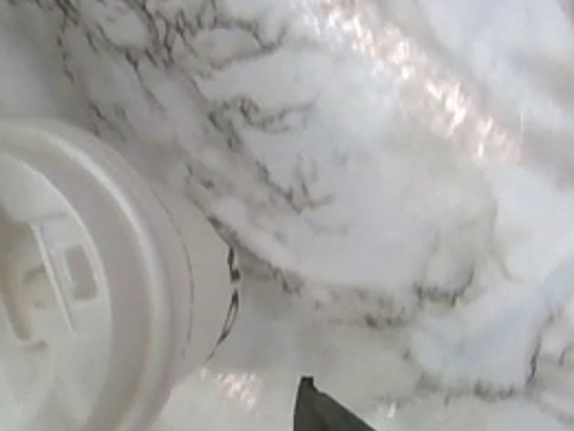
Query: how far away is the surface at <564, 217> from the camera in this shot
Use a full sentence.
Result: The depth of the surface at <564, 217> is 28.3 cm.
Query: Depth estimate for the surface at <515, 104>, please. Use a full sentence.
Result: Looking through the camera, the surface at <515, 104> is about 28.7 cm away.
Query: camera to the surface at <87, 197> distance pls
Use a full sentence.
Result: The surface at <87, 197> is at a depth of 18.2 cm.
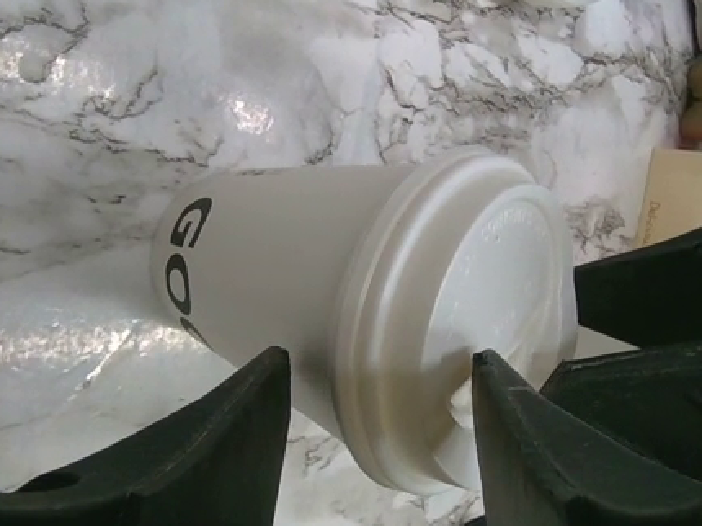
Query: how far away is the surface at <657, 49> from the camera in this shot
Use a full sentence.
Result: The depth of the surface at <657, 49> is 47.6 cm.
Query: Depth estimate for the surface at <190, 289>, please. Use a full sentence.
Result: Looking through the camera, the surface at <190, 289> is about 20.2 cm away.
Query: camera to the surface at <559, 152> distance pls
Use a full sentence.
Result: The surface at <559, 152> is at a depth of 39.9 cm.
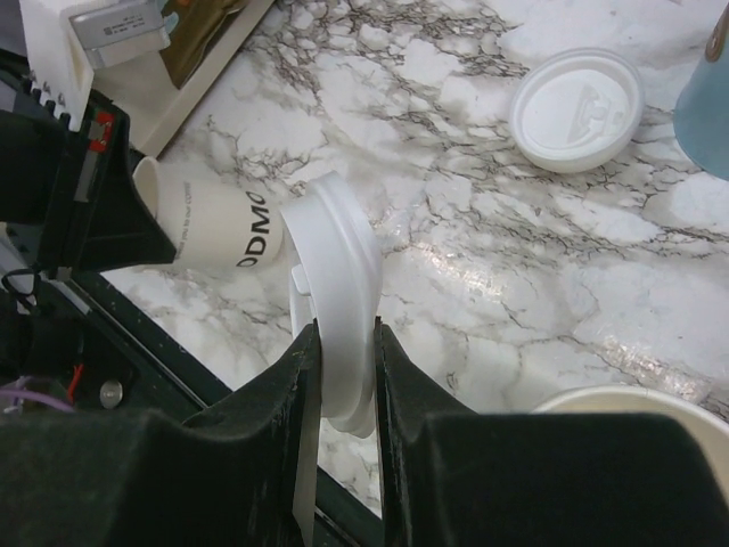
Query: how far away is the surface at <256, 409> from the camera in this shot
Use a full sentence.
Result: The depth of the surface at <256, 409> is 8.0 cm.
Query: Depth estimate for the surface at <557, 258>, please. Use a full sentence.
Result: Looking through the camera, the surface at <557, 258> is about 34.7 cm away.
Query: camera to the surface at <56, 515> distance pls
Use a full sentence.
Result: The surface at <56, 515> is at a depth of 3.0 cm.
